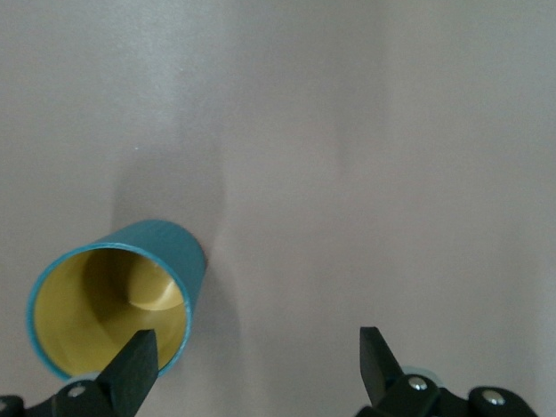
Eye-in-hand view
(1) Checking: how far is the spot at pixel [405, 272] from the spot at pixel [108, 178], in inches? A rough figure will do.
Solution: Around 9 inches.
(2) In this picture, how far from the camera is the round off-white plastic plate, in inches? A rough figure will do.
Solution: Can't see any round off-white plastic plate.
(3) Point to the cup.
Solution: [111, 300]
